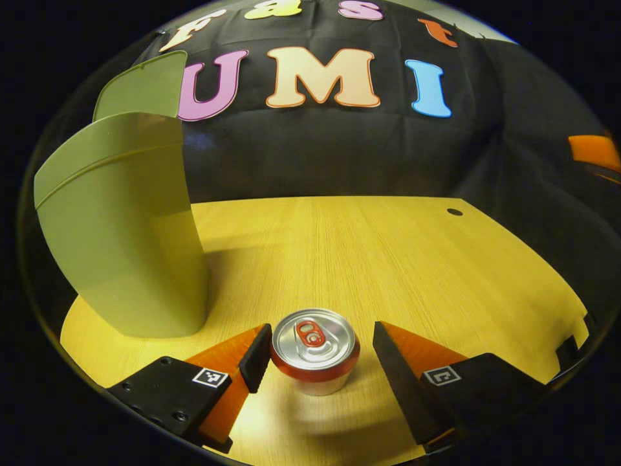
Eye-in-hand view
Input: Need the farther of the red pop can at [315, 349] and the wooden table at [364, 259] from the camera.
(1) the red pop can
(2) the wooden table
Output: 2
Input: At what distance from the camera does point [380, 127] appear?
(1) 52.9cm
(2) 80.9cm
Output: 1
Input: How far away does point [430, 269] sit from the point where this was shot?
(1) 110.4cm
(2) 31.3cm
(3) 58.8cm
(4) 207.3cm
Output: 2
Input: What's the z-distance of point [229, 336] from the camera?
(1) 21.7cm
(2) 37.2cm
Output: 1
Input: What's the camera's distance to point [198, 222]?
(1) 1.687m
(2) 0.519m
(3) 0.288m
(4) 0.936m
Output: 2
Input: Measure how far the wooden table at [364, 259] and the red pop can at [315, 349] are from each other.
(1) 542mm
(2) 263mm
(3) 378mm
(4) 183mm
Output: 2
